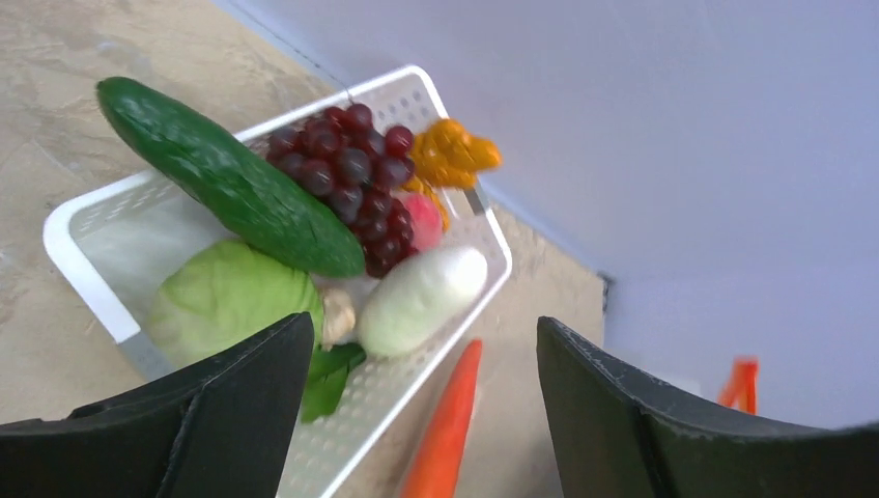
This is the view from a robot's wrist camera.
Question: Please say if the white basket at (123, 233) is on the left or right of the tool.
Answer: I'm going with left.

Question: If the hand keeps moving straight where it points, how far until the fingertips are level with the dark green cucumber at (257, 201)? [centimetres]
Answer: Looks like 8.9 centimetres.

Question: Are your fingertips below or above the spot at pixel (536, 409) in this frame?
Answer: The fingertips appear above the spot at pixel (536, 409) in the frame.

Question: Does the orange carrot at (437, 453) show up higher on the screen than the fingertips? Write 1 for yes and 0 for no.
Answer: 0.

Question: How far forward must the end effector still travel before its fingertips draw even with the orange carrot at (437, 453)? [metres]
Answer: Still 0.049 metres.

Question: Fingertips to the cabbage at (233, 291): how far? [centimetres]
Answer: 14.4 centimetres in a straight line.

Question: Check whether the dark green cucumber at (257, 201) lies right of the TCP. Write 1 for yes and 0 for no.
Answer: 0

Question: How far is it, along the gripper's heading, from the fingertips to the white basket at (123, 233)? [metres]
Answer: 0.112 metres ahead.

